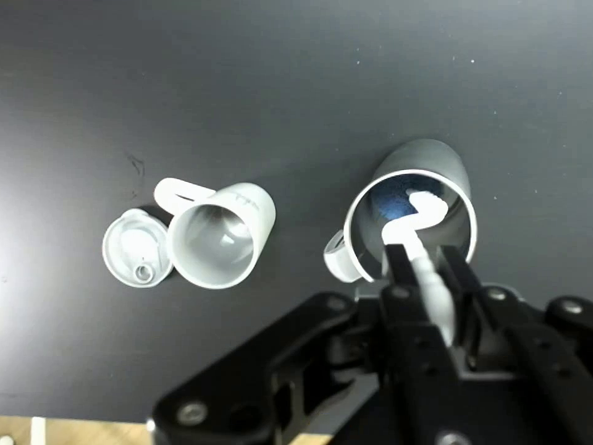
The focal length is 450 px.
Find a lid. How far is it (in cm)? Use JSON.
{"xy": [138, 260], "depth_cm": 55.0}
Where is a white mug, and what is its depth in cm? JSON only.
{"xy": [223, 220], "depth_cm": 53.0}
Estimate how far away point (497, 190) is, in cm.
51.9
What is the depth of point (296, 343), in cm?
10.3
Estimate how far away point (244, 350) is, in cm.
10.1
